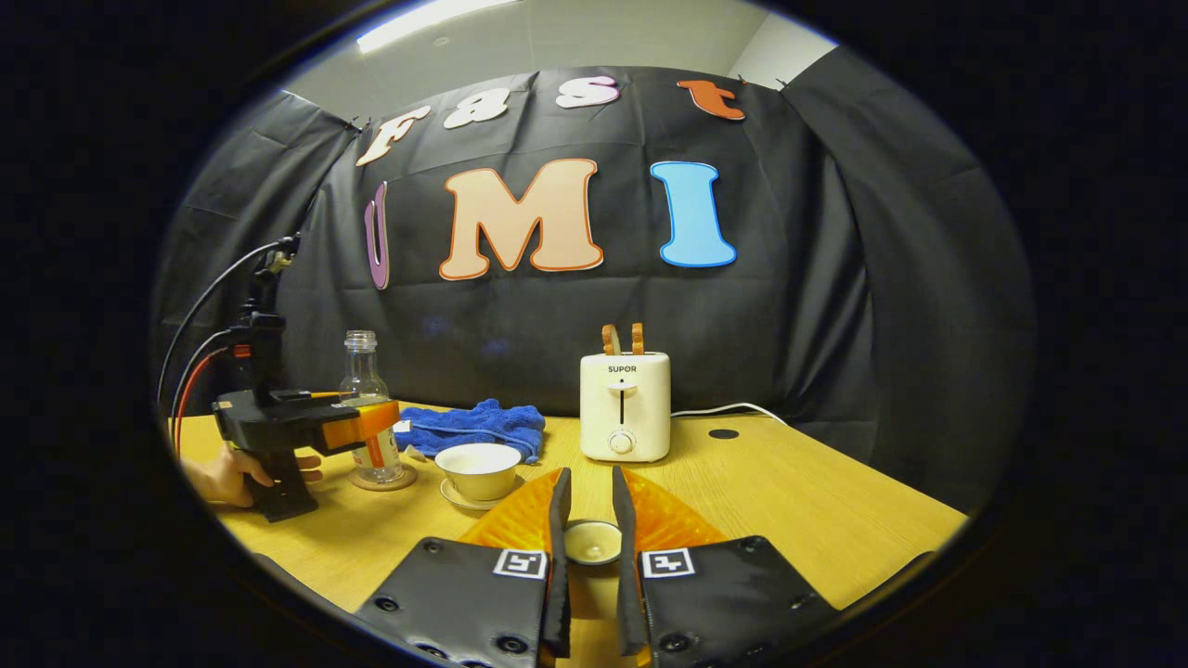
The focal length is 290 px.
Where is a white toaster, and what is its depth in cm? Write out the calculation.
Position in the image: (625, 406)
Endpoints: (579, 406), (670, 406)
Size in pixels = 670 − 579 = 91 px
Physical size ≈ 12.6 cm
Depth = focal length × physical size ÷ size in pixels = 290 × 12.6 ÷ 91 = 40.2 cm
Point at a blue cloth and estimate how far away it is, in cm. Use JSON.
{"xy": [488, 423], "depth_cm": 40.8}
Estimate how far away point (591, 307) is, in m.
0.613
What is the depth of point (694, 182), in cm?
56.3
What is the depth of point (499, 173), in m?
0.594
